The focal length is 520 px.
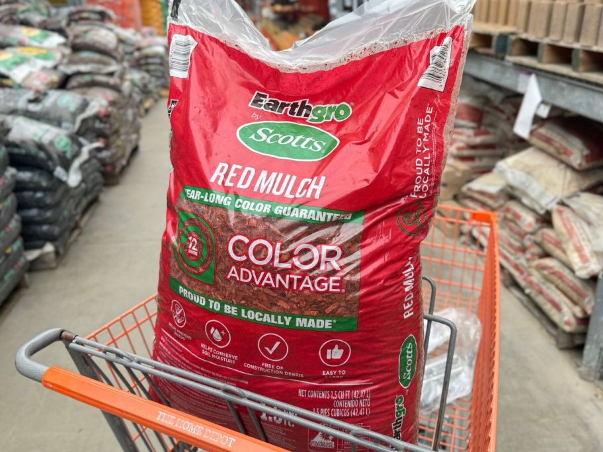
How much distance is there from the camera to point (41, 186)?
2809 mm

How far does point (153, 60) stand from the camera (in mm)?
7125

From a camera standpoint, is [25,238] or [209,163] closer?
[209,163]

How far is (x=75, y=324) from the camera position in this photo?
2.47m

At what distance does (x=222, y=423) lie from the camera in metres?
1.01

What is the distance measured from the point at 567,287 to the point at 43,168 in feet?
8.70

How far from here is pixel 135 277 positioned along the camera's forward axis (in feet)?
9.46

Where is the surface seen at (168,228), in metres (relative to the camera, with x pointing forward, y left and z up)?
(1.02, 0.26, 0.00)

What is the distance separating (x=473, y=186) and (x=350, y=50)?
2.27 m

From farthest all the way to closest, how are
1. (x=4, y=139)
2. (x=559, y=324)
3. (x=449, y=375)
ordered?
(x=4, y=139)
(x=559, y=324)
(x=449, y=375)

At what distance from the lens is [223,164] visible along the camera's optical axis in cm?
94

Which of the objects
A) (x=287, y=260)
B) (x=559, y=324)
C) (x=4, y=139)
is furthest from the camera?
(x=4, y=139)

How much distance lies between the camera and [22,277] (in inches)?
108

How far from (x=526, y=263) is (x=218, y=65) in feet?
6.70

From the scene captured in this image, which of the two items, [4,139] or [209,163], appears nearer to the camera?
[209,163]

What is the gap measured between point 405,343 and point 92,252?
2671 mm

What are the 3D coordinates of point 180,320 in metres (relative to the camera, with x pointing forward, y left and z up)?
(1.00, 0.23, -0.18)

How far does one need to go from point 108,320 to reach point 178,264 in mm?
1691

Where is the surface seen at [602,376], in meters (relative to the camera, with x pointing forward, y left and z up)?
(2.08, -1.20, -0.60)

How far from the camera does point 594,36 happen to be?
1.95m

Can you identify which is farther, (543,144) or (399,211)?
(543,144)

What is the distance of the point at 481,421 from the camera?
1017 millimetres

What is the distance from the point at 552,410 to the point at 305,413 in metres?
1.59
